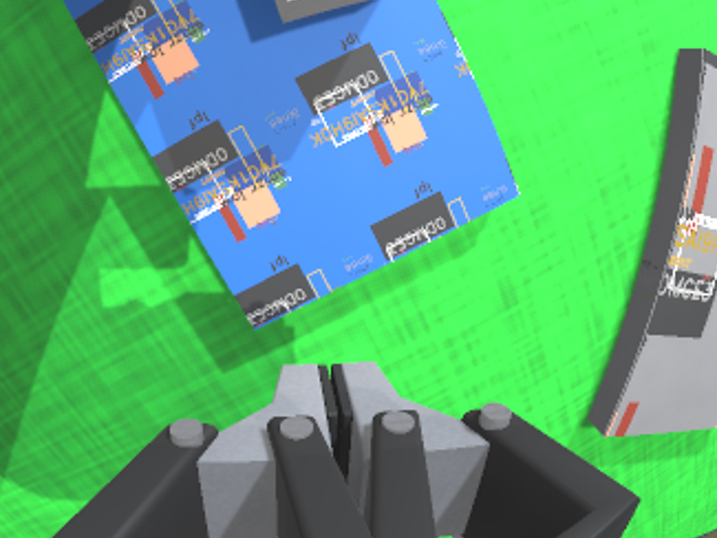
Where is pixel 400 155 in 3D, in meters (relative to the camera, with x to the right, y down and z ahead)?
(0.016, -0.041, 0.180)

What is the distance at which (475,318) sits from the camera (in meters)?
0.226

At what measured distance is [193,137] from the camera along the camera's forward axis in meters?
0.165

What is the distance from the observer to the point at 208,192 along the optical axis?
172 mm

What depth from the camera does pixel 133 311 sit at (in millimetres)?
196

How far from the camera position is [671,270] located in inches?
8.55

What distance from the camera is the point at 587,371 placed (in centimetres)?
24.9

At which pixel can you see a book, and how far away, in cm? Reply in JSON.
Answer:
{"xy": [268, 100], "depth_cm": 16.6}

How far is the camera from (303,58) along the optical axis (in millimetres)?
163

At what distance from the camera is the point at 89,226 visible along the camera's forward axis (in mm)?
182

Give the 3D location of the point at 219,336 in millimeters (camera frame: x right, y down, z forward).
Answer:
(-59, 29, 207)
